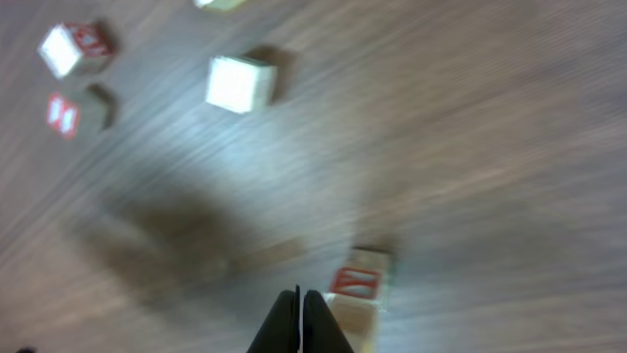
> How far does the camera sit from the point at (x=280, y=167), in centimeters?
26.5 centimeters
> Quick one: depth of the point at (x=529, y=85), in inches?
7.8 inches
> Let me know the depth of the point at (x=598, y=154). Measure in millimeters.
198 millimeters
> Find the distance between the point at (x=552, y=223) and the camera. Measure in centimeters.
21.6 centimeters
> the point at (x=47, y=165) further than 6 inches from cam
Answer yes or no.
yes
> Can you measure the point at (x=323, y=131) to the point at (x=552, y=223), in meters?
0.154 meters
